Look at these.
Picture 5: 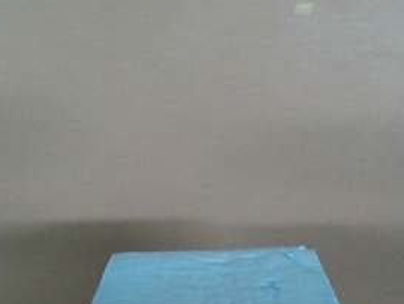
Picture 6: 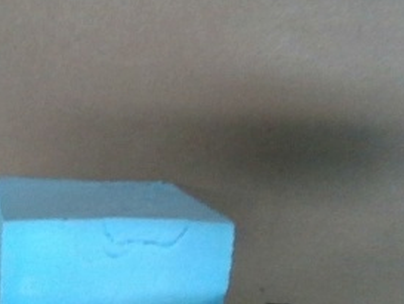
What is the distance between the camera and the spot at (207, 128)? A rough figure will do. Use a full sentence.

The range from the camera to the spot at (207, 128) is 21 cm.

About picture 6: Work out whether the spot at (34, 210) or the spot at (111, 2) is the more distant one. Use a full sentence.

Out of the spot at (34, 210) and the spot at (111, 2), the one further from the camera is the spot at (111, 2).

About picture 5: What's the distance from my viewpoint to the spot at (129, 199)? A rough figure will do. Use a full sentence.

The spot at (129, 199) lies at roughly 25 cm from the camera.

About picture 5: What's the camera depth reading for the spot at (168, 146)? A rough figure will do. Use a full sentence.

By my estimate, the spot at (168, 146) is 25 cm from the camera.

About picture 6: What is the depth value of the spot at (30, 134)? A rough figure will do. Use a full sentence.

The distance between the camera and the spot at (30, 134) comes out to 18 cm.

